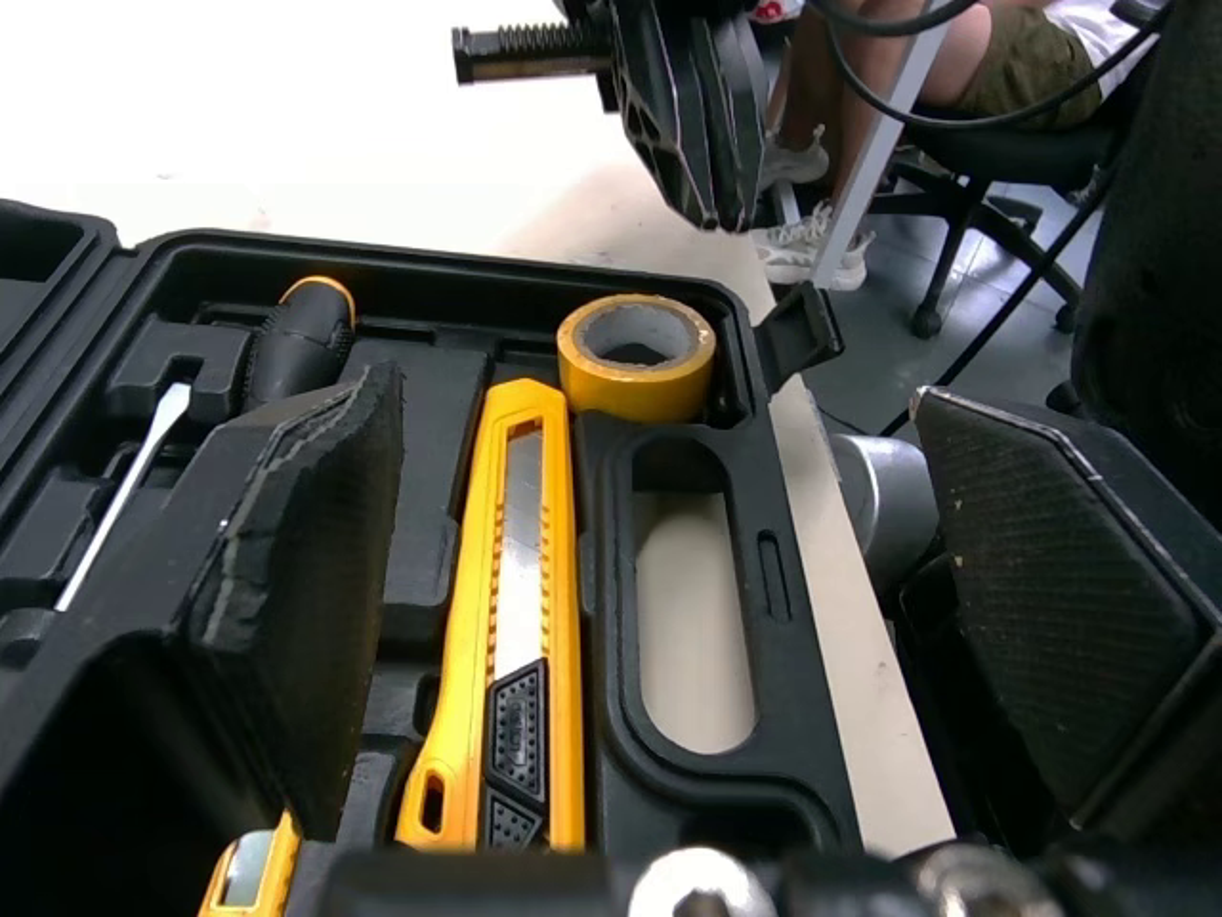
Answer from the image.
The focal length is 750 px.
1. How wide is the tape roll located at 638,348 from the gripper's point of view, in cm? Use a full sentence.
To fit around the tape roll located at 638,348, the fingers should spread 4.3 centimetres.
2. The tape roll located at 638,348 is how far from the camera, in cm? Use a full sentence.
Measured from the camera, the tape roll located at 638,348 is 23.2 centimetres away.
